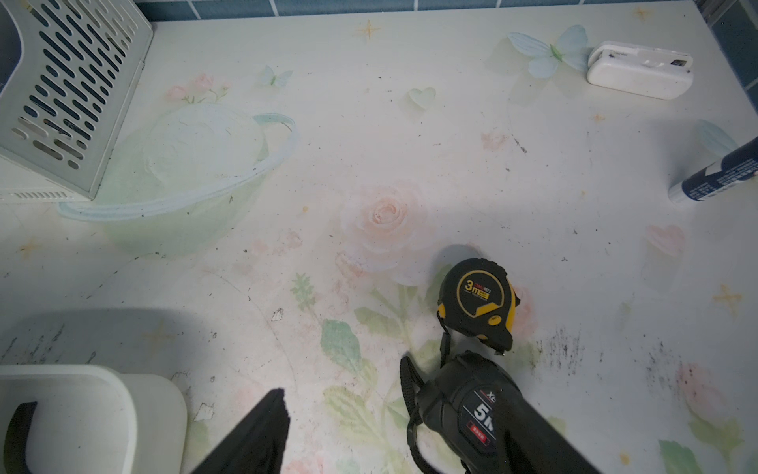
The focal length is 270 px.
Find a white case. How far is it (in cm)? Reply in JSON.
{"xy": [630, 68], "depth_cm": 31.0}
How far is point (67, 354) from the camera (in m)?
0.249
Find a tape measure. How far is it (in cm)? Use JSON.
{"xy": [477, 300], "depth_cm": 22.2}
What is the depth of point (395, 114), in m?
0.331
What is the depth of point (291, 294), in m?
0.261
